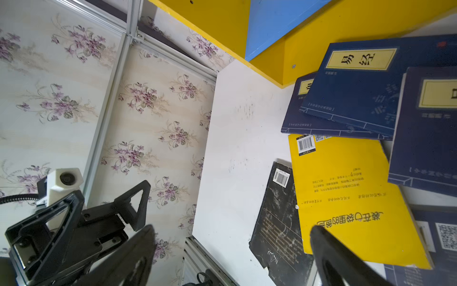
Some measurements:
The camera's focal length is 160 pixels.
Suppose the wrist-camera picture is spun 180 degrees. Of the navy blue book at (353, 95) or the yellow book at (348, 200), which ends up closer to the image's bottom?
[a] the yellow book
[b] the navy blue book
[b]
Which half of a non-mirrored copy of this photo contains the yellow book at (348, 200), right or left?
[a] left
[b] right
[b]
